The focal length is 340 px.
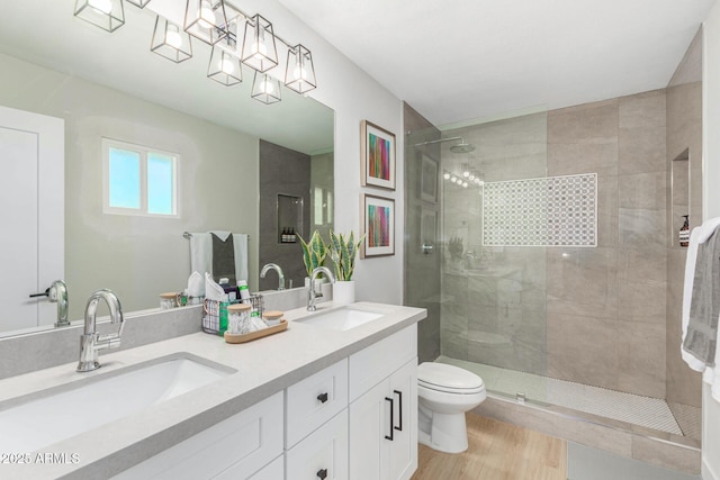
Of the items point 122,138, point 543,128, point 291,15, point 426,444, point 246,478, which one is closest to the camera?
point 246,478

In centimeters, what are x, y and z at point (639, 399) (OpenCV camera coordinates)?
(212, 121, 255)

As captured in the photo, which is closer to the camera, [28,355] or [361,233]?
[28,355]

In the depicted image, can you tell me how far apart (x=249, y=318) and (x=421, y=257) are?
193cm

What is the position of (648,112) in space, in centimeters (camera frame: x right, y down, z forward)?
(224, -99, 262)

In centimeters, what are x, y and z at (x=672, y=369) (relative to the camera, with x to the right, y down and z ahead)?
(221, 92, 238)

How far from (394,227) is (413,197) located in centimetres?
40

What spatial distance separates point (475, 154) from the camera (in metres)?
2.81

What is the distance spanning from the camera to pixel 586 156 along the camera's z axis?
9.31 ft

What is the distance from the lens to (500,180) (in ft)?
8.89

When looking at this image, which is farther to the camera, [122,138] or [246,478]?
[122,138]

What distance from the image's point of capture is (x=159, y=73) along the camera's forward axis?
4.10 ft

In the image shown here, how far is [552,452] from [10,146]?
2887 mm

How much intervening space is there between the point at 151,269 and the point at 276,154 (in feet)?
2.67

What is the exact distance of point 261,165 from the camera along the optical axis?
1.64 m

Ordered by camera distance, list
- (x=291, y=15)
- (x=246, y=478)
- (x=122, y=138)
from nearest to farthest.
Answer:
(x=246, y=478) < (x=122, y=138) < (x=291, y=15)

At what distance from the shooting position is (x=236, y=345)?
46.3 inches

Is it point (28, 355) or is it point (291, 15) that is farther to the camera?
point (291, 15)

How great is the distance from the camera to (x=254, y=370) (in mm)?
946

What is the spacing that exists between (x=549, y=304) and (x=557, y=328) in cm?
22

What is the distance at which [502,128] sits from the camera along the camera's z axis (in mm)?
2666

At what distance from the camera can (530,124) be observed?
2.56m

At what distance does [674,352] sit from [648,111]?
5.91 feet
